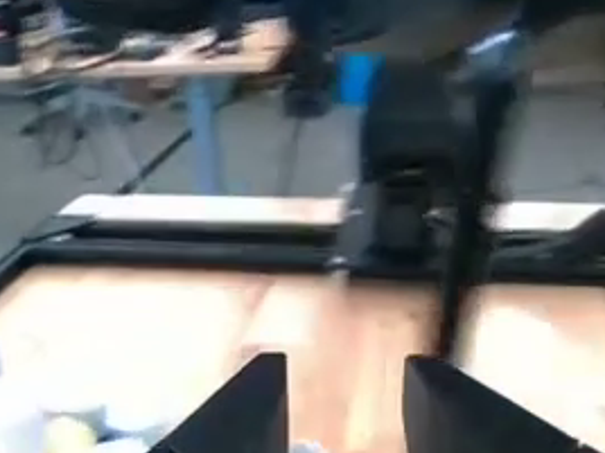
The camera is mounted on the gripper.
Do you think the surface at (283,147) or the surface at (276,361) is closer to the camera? Looks like the surface at (276,361).
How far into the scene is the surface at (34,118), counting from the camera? Approximately 4.52 m.
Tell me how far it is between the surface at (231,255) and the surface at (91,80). Somewhere around 1.51 m.
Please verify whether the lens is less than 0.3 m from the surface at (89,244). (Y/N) N.
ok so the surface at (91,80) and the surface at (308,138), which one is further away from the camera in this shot The more distant is the surface at (308,138).
